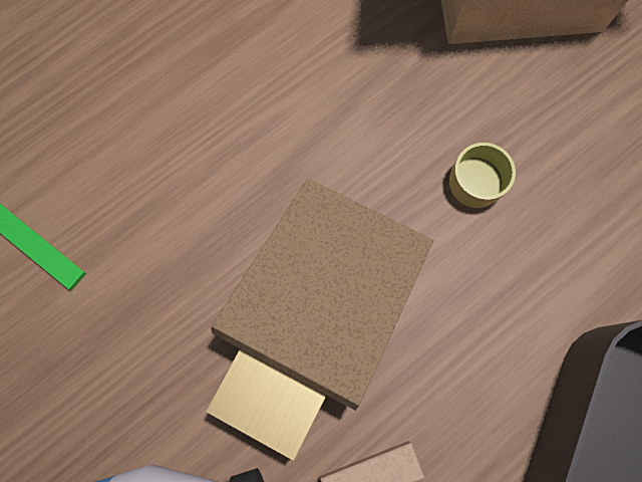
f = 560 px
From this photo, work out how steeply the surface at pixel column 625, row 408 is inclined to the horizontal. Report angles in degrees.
0
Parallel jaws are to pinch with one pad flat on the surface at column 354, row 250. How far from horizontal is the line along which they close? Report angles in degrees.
72
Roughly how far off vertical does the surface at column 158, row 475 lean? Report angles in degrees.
15
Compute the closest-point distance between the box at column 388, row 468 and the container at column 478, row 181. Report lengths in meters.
0.138
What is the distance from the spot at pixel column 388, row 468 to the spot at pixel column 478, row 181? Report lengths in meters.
0.171
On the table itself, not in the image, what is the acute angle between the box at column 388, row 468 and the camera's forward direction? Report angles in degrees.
71
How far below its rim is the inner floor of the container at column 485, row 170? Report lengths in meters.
0.017
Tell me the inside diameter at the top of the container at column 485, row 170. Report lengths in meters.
0.031
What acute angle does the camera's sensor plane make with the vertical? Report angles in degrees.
77
